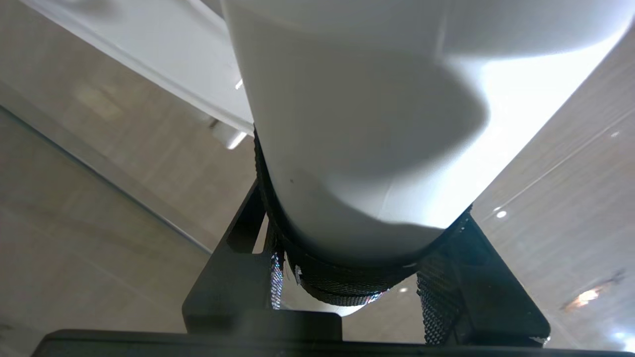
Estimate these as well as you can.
Depth estimate for pixel (175, 236), please. Answer in a sentence.
I'd estimate 815 millimeters.

Which has the larger distance to the camera, pixel (89, 74) or pixel (153, 61)? Tell me briefly.
pixel (89, 74)

Which object has the greater depth, pixel (64, 274) or pixel (95, 164)? Answer in a sentence.
That would be pixel (64, 274).

Tell me how far into the scene pixel (80, 154) sits, measured from the camera. Answer in a sentence.
I'd estimate 714 millimeters.

Quick one: depth of pixel (112, 144)? Tell me briefly.
706 millimeters, roughly.

How far is pixel (80, 154) located from pixel (89, 74)? Tell me briefly.
Roughly 188 millimeters in a straight line.

Please give distance of pixel (153, 61) from pixel (112, 144). Tell me briefly.
About 558 millimeters.

